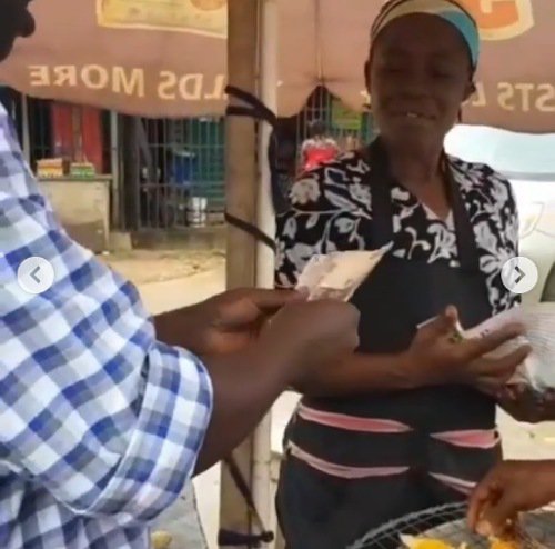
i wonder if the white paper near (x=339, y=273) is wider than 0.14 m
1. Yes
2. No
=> 2
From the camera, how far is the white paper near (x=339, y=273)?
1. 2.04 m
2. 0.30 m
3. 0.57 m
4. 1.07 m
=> 1
